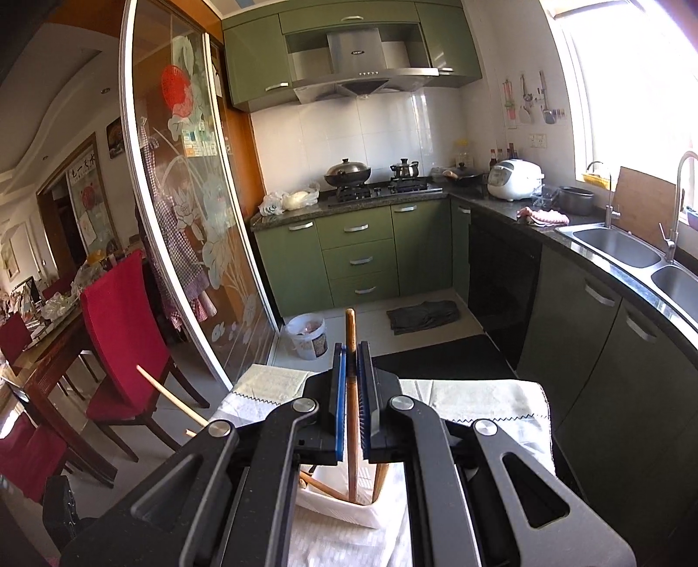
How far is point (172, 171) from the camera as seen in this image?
812 millimetres

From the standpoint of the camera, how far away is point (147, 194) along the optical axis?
0.64 meters

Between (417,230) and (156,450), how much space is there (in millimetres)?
2111

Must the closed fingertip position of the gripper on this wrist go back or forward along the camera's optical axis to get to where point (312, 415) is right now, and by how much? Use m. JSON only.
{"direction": "back", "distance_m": 0.055}

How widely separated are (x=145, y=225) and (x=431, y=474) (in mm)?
933

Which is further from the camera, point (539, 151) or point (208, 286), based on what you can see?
point (539, 151)

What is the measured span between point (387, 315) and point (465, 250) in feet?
2.34

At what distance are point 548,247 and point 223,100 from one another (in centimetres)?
189.8

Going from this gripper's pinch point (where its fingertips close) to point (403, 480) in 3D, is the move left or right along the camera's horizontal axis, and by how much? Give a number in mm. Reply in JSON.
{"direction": "right", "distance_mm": 77}

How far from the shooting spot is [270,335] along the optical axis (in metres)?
1.72

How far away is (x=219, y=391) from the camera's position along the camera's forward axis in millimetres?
1441

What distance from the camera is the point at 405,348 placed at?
61.30 inches

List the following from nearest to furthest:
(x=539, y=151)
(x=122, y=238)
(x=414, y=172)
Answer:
1. (x=539, y=151)
2. (x=414, y=172)
3. (x=122, y=238)

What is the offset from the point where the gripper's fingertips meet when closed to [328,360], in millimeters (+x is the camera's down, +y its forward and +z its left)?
(401, 1445, 110)

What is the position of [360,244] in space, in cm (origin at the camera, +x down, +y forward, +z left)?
(-27.3, 169.3, -9.0)

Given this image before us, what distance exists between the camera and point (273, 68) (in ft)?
4.11

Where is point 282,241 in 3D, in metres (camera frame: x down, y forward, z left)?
(-0.290, 1.645, 0.408)

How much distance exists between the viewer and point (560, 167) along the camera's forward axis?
1.03 m

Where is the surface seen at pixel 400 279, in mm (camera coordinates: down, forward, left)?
(-56, 1834, -368)

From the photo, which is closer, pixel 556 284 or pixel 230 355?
pixel 556 284

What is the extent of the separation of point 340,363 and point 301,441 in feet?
0.13

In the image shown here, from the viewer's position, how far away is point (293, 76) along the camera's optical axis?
1.32m

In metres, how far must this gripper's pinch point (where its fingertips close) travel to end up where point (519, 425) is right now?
0.38

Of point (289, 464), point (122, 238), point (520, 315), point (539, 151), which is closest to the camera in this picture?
point (289, 464)

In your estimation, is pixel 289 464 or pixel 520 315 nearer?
pixel 289 464

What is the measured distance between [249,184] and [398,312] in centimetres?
137.8

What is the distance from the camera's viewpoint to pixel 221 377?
962 millimetres
